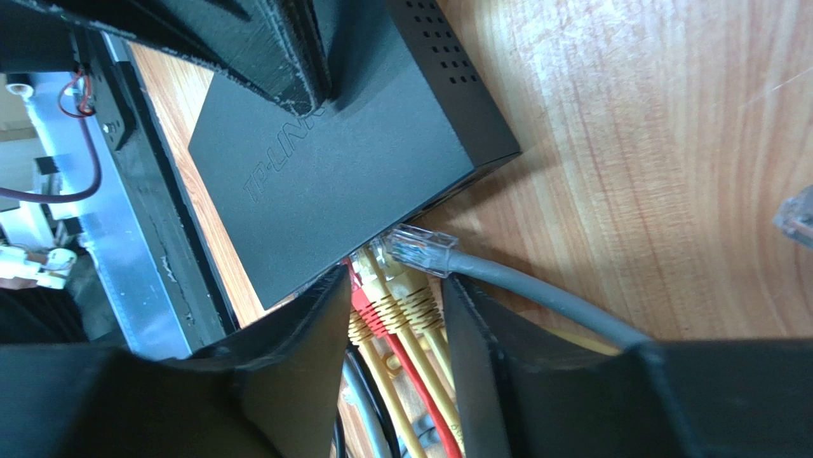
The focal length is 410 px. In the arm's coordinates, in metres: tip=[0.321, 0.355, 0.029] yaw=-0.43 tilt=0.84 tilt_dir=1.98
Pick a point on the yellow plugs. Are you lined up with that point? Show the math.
Yellow plugs: pixel (408, 291)
Where the gripper would land if lowered straight down: (399, 274)
Error right in the image ≈ 0.005 m
Error up in the image ≈ -0.006 m
Image right, in the arm's axes = (cos(yaw), sin(yaw)) = (cos(-0.43), sin(-0.43)) = (0.909, -0.417)
Image up, in the arm's axes = (-sin(yaw), cos(yaw)) = (0.417, 0.909)
Move = error right * image right + error up * image up = 0.005 * (0.909, -0.417) + (-0.006) * (0.417, 0.909) = (0.002, -0.008) m
Goal = tip + move = (0.321, 0.355) + (0.002, -0.008) = (0.323, 0.347) m
Distance to move = sqrt(0.002^2 + (-0.008)^2) = 0.008 m
Lined up (within 0.02 m)? 0.008 < 0.02, so yes
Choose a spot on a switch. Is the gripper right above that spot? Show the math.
Switch: pixel (326, 181)
Where the gripper would land if lowered straight down: (399, 274)
Error right in the image ≈ -0.021 m
Error up in the image ≈ 0.034 m
Image right, in the arm's axes = (cos(yaw), sin(yaw)) = (cos(-0.43), sin(-0.43)) = (0.909, -0.417)
Image up, in the arm's axes = (-sin(yaw), cos(yaw)) = (0.417, 0.909)
Move = error right * image right + error up * image up = -0.021 * (0.909, -0.417) + 0.034 * (0.417, 0.909) = (-0.005, 0.040) m
Goal = tip + move = (0.321, 0.355) + (-0.005, 0.040) = (0.316, 0.395) m
Distance to move = sqrt((-0.005)^2 + 0.040^2) = 0.040 m
Lined up (within 0.02 m)? 0.040 >= 0.02, so no
